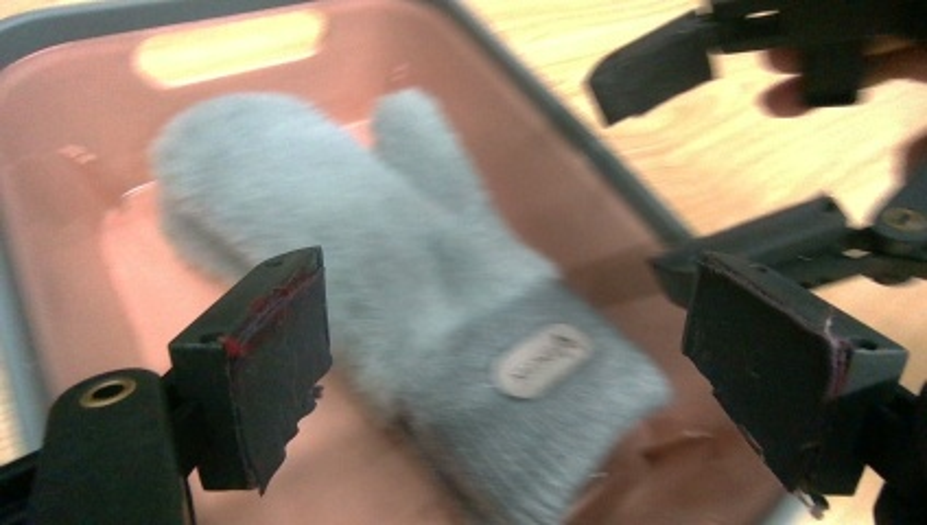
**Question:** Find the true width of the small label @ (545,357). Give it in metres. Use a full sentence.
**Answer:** The width of the small label @ (545,357) is 0.017 metres.

